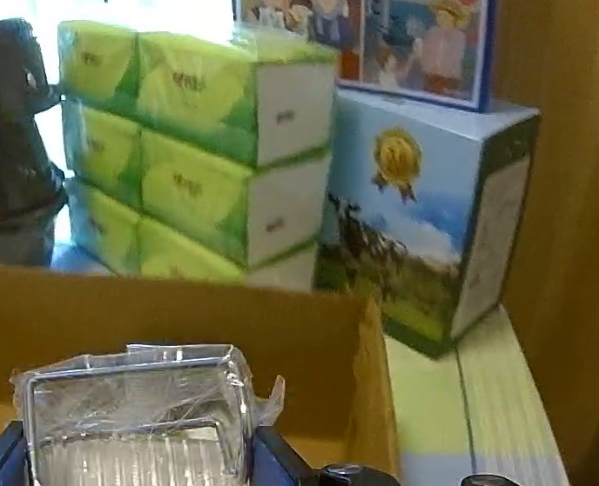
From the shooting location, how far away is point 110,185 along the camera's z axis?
0.584m

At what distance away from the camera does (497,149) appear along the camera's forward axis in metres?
0.490

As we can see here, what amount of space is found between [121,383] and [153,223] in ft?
1.425

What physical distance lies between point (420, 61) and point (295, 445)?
31.5 cm

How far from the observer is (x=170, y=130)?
505 millimetres

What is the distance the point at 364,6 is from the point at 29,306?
1.145 ft

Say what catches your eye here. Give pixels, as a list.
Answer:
- clear plastic packet [144,465]

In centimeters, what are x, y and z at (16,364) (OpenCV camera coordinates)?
(-20.1, 8.8, 43.1)

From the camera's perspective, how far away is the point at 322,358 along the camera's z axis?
42.1cm

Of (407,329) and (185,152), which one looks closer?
(185,152)

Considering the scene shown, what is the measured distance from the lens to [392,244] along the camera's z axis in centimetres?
54.9

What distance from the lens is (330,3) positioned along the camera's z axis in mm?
516

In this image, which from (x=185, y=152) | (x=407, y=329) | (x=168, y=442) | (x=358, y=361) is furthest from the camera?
(x=407, y=329)

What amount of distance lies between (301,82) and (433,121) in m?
0.107

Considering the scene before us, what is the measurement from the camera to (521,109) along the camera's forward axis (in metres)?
0.544

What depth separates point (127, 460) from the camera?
129mm

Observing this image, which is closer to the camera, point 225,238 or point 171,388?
point 171,388

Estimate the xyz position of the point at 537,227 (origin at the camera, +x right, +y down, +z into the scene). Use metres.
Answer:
(0.272, -0.020, 0.704)
